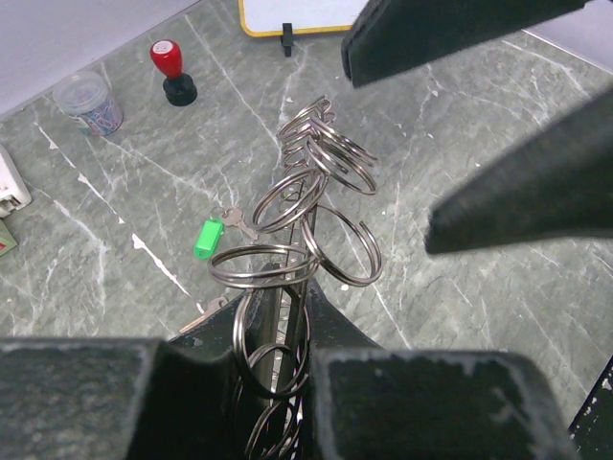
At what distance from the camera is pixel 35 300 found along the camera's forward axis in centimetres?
38.1

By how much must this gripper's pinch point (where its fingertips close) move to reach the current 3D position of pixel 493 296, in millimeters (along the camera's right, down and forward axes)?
(187, 45, 223)

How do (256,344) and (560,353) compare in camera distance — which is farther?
(560,353)

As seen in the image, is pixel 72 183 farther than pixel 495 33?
Yes

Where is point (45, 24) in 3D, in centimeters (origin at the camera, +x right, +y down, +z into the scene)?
(-34.4, -27.5, 49.2)

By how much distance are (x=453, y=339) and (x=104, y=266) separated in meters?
0.362

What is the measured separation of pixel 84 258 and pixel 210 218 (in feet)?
0.458

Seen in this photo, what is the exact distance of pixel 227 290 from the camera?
1.252ft

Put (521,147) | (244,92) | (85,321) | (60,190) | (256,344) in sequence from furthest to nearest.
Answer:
(244,92) → (60,190) → (85,321) → (256,344) → (521,147)

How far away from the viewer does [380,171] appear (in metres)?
0.444

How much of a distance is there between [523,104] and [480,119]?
6.7 cm

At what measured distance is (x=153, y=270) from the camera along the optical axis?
393mm

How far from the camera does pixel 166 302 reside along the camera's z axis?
1.237 feet

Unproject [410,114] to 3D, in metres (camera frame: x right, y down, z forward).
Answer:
(0.135, -0.152, 0.483)

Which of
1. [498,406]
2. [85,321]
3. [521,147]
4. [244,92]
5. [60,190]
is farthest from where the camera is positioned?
[244,92]

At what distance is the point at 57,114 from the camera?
49.6 cm

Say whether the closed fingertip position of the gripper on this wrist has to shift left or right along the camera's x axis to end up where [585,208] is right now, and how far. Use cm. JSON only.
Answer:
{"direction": "right", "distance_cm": 4.6}

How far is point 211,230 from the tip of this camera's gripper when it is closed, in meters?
0.278

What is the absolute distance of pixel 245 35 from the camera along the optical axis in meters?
0.560

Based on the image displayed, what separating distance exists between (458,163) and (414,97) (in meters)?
0.116

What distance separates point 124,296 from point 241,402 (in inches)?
13.97

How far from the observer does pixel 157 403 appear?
4.0 centimetres

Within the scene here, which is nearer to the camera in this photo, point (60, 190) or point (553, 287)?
point (553, 287)

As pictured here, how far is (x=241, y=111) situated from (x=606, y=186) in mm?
476

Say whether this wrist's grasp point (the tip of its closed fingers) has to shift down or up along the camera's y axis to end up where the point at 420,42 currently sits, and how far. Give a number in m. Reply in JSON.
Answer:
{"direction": "up", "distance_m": 0.071}

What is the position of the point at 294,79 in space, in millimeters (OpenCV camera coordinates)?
(-15, -212, 516)

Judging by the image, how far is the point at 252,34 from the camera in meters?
0.520
